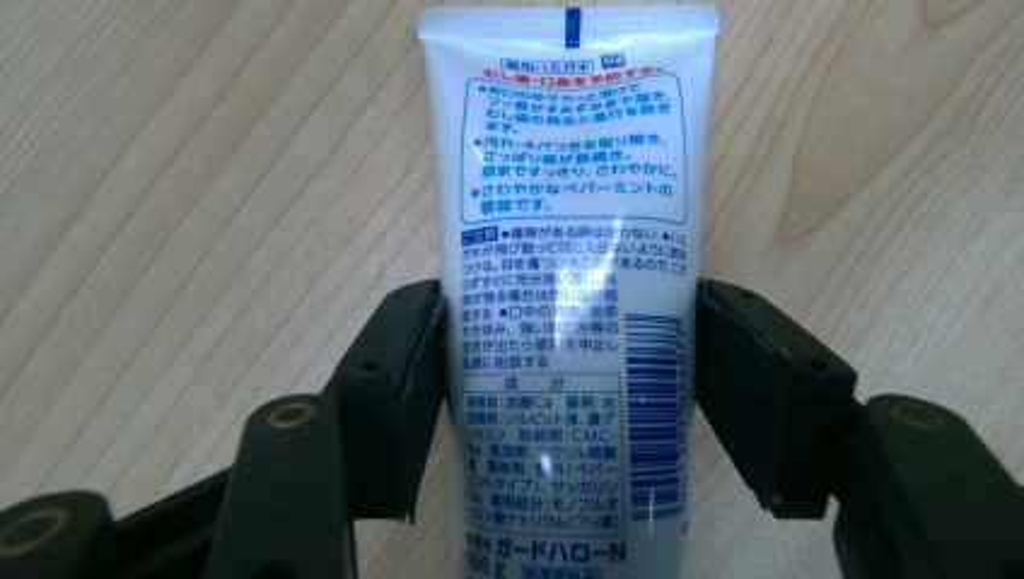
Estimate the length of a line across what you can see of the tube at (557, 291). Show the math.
Physical size ≈ 4.0 cm
Endpoints: (443, 291), (696, 291)
Apparent size = 696 − 443 = 253 px
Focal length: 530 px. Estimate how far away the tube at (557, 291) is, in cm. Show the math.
Depth = focal length × physical size / apparent size = 530 × 4.0 / 253 = 8.4 cm
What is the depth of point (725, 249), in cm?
11.3
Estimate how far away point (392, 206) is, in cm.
11.7
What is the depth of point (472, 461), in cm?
8.1
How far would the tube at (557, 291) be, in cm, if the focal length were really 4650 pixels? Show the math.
Depth = focal length × physical size / apparent size = 4650 × 4.0 / 253 = 73.5 cm
